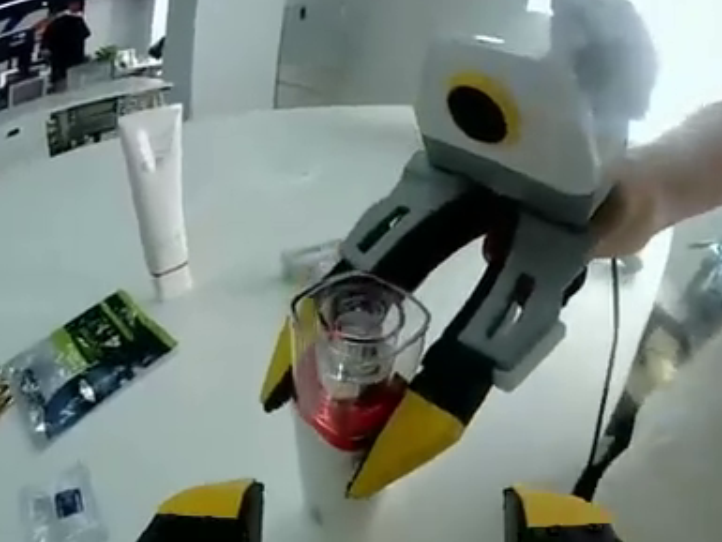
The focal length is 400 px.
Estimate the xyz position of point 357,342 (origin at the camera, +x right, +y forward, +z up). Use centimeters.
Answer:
(-0.1, 12.0, -2.2)

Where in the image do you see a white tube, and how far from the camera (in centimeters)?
[160,203], 31.6 centimeters

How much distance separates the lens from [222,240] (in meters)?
0.471

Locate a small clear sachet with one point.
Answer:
[66,507]

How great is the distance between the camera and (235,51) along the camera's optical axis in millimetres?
2423

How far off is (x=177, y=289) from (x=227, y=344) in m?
0.094

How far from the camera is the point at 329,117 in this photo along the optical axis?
3.780 feet

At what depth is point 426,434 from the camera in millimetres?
120

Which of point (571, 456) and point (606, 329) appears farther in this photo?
point (606, 329)

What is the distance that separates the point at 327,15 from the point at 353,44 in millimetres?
425

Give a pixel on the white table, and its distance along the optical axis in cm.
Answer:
[225,212], 53.4 cm

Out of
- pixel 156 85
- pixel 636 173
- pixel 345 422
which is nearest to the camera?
pixel 345 422

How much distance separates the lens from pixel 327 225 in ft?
1.740

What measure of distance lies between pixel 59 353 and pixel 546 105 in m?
0.399

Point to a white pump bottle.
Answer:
(338,475)

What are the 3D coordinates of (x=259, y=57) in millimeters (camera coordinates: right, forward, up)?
(-768, 2581, 1598)

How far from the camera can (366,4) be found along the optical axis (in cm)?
262.4

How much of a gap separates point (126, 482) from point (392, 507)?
0.182m

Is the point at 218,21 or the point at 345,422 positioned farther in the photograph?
the point at 218,21

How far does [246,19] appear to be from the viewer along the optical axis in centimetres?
232.9

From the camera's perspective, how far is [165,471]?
219mm

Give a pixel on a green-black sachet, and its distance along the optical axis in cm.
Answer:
[85,359], 28.4 cm
